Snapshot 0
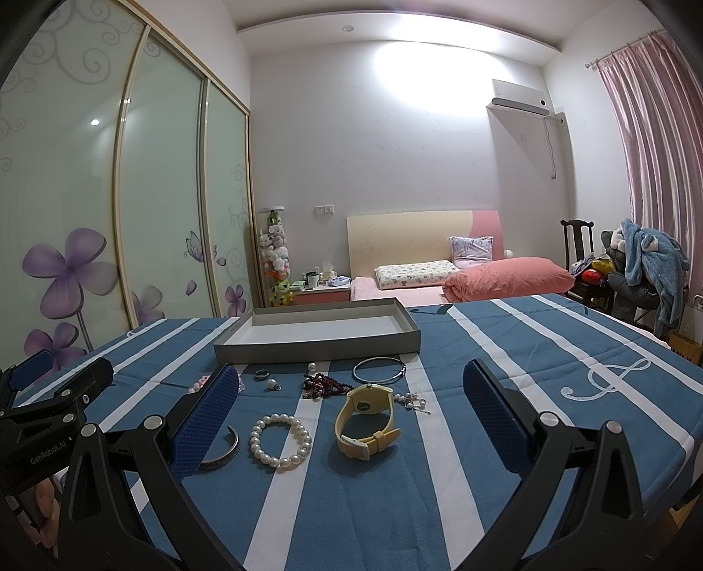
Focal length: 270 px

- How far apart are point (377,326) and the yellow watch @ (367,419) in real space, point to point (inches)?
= 10.6
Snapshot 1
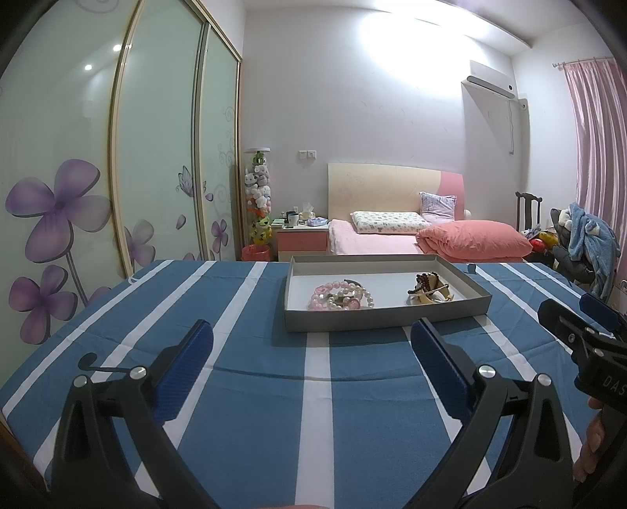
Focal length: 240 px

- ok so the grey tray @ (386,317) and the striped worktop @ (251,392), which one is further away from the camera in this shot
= grey tray
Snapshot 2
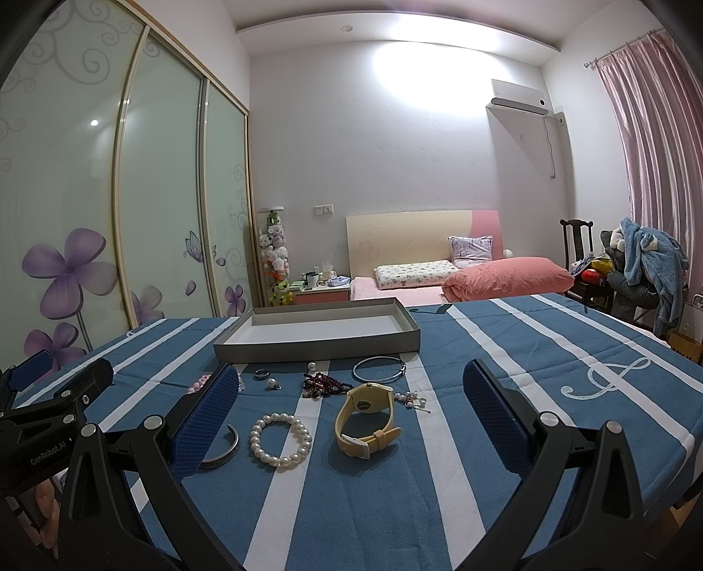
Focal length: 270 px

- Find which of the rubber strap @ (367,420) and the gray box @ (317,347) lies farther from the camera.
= gray box
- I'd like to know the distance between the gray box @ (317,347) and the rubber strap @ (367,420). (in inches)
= 6.2
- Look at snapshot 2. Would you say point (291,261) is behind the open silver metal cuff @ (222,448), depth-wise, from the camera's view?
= yep
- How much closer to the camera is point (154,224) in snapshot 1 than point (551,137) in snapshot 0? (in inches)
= 44.1
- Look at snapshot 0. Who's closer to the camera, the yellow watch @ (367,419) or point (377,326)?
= yellow watch @ (367,419)
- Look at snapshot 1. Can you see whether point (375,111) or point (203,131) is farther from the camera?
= point (375,111)
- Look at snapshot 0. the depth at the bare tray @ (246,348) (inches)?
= 15.1
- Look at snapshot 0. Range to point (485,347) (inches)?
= 14.8
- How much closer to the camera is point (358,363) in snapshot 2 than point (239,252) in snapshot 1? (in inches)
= 78.8
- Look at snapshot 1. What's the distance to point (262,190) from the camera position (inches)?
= 82.4
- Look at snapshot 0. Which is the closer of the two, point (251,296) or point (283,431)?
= point (283,431)
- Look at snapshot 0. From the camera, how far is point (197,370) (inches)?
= 14.5
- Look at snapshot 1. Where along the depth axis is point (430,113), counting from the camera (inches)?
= 78.4
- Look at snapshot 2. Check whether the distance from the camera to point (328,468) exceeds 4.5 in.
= yep
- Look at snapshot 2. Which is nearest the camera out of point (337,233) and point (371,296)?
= point (371,296)
